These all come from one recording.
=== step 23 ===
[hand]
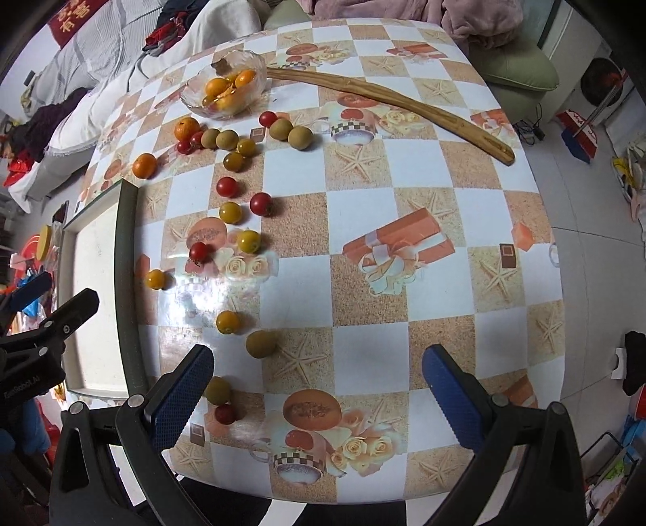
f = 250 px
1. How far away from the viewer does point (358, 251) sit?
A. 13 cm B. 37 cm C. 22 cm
C
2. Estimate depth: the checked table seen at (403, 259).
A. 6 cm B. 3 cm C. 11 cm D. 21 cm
D
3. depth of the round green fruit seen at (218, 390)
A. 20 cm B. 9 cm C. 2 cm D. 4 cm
A
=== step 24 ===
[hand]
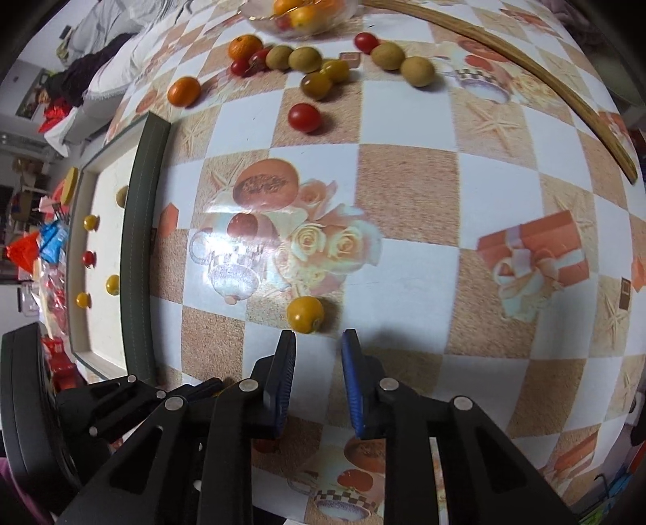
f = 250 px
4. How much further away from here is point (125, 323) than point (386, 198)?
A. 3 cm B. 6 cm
A
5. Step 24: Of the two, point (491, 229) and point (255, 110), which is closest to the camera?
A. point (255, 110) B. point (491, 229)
B
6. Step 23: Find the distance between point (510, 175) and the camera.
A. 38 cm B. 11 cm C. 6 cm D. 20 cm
D
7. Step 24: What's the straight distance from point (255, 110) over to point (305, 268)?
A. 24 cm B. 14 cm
B
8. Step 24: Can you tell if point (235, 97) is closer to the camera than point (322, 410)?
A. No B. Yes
A
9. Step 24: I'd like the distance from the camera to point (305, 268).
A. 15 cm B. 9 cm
A
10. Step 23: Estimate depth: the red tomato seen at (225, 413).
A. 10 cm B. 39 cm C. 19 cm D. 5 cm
C
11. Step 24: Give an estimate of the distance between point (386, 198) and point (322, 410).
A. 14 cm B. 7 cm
A
